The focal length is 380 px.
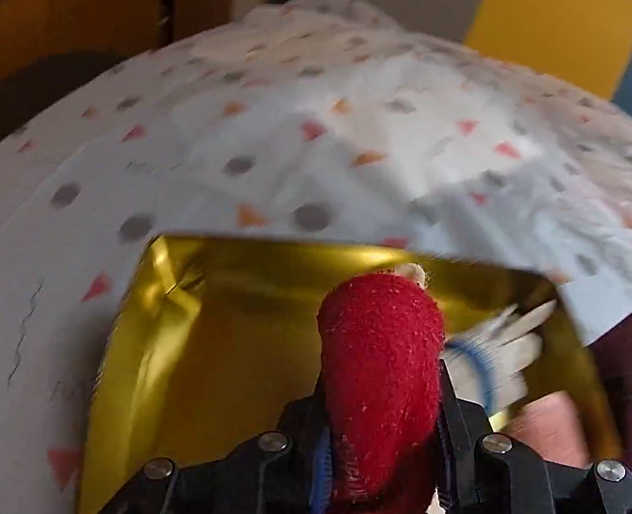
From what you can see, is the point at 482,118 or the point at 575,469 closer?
the point at 575,469

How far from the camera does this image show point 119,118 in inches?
15.66

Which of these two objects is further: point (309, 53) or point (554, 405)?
point (309, 53)

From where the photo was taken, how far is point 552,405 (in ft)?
0.590

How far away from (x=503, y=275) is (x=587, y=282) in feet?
0.556

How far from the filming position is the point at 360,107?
0.432 meters

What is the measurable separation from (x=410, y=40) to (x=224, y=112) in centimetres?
50.3

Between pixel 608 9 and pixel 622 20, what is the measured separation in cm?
4.3

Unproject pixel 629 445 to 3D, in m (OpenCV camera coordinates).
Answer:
(0.177, 0.112, 0.145)

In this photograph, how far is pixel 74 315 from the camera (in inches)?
9.11

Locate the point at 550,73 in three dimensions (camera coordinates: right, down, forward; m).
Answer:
(0.531, -0.445, 0.696)

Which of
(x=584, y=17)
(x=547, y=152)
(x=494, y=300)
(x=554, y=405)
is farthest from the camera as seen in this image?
(x=584, y=17)

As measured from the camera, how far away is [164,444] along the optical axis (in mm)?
185

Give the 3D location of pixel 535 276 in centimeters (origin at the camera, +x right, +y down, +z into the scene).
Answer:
(15.3, 1.3, 23.5)

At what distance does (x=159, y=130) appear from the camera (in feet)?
1.240

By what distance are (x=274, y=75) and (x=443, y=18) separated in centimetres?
56.0

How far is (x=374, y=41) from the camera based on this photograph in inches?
24.74

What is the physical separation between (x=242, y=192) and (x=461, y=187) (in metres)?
0.222

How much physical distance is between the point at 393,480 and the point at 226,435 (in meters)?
0.146

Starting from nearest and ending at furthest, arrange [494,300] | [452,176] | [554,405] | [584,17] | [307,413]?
[307,413] < [554,405] < [494,300] < [452,176] < [584,17]

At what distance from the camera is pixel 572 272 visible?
1.062ft

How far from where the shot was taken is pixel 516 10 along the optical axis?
0.662 metres
